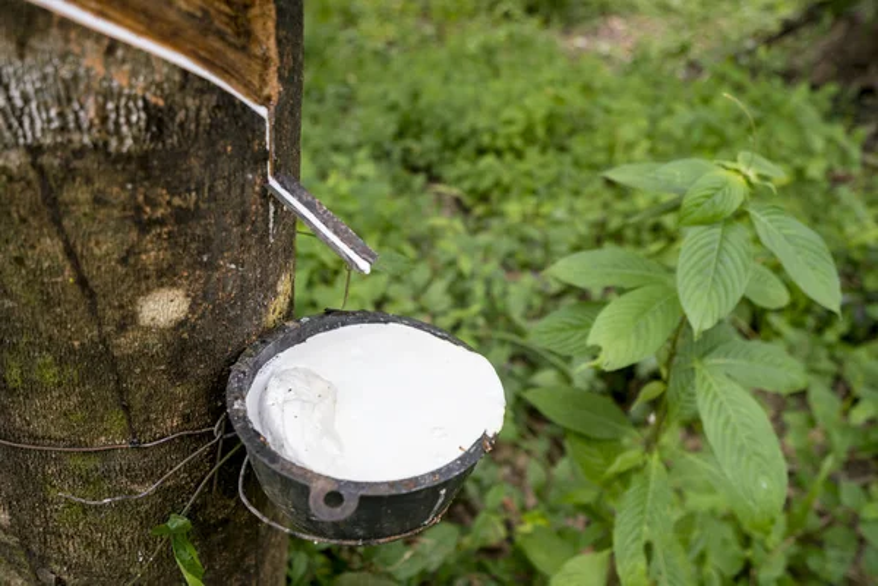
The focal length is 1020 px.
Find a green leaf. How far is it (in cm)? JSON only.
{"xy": [742, 443], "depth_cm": 66.9}
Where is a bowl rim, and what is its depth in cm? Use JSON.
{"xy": [310, 476], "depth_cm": 50.2}
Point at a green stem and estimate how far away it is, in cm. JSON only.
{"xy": [663, 400], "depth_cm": 73.7}
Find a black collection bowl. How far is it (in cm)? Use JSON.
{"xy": [328, 492], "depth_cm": 50.1}
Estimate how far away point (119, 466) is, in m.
0.55
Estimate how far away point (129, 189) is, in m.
0.48
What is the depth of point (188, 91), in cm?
48.1
